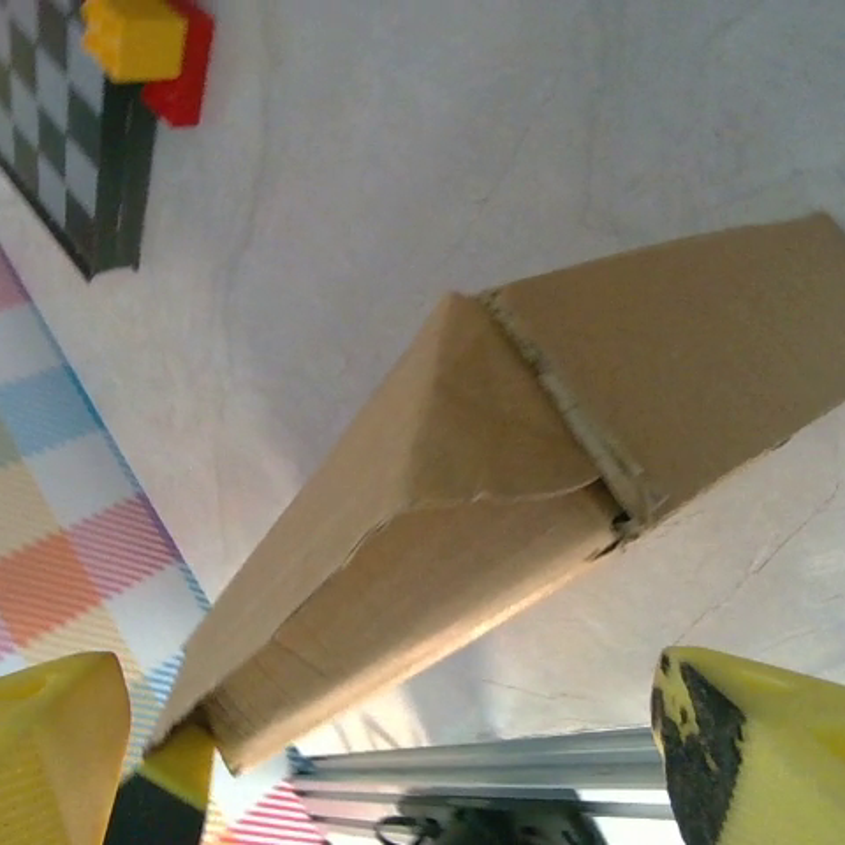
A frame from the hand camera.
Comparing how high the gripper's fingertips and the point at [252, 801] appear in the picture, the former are higher.
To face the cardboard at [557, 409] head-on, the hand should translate 3.0 cm right and 2.1 cm up.
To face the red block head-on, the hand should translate 12.1 cm left and 6.5 cm up.
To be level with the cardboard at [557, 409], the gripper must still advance 4.2 cm.
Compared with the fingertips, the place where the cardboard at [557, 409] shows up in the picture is higher.
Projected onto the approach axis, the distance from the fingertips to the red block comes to 37.8 cm.
